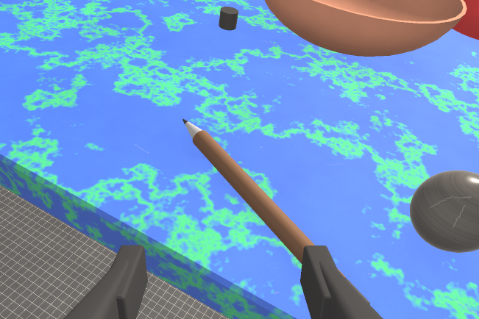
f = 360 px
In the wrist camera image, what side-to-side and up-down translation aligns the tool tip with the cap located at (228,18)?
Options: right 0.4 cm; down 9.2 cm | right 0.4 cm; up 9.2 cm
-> right 0.4 cm; up 9.2 cm
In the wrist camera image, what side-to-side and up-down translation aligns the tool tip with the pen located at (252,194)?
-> Right 1.4 cm; up 0.8 cm.
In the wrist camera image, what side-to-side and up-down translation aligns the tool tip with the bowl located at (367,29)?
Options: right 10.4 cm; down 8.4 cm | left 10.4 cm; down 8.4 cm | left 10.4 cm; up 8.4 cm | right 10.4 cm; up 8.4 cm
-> right 10.4 cm; up 8.4 cm
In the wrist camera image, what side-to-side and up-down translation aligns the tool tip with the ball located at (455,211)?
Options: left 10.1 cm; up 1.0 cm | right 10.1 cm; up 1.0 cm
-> right 10.1 cm; up 1.0 cm
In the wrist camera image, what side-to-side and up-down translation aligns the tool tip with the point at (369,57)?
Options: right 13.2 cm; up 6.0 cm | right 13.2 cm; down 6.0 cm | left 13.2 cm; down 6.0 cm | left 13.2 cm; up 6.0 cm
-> right 13.2 cm; up 6.0 cm
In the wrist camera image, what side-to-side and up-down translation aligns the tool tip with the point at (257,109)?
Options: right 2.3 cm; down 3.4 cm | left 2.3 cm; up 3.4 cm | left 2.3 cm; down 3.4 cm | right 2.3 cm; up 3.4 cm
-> right 2.3 cm; up 3.4 cm
